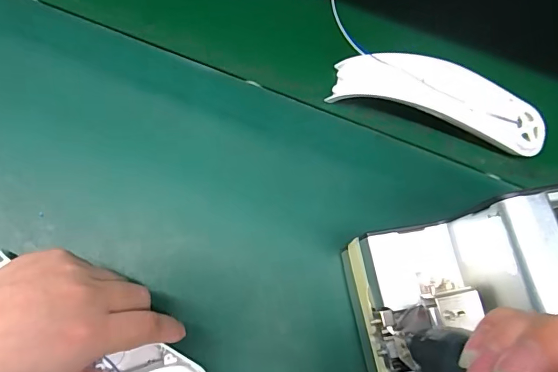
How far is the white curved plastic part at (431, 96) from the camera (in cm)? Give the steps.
Edges: (333, 67), (546, 128)
Actual span ≈ 20.3 cm
Span in pixels = √((546 - 333)² + (128 - 67)²) = 222 px
Focal length ≈ 420 px
Distance = focal length × actual span / span in pixels = 420 × 20.3 / 222 = 38.4 cm
